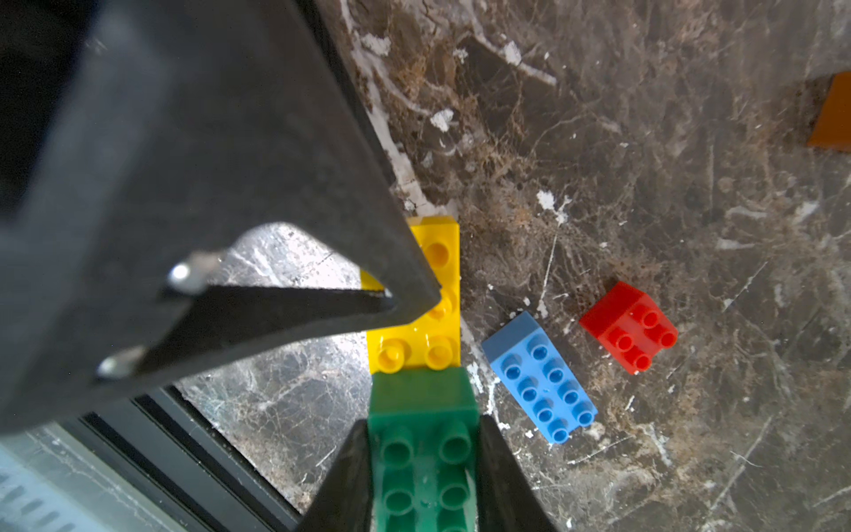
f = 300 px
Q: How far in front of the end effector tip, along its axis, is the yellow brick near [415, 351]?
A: Roughly 14 millimetres.
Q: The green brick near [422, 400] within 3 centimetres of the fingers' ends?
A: yep
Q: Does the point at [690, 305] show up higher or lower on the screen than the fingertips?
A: Higher.
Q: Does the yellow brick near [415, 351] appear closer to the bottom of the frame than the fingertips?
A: Nope.
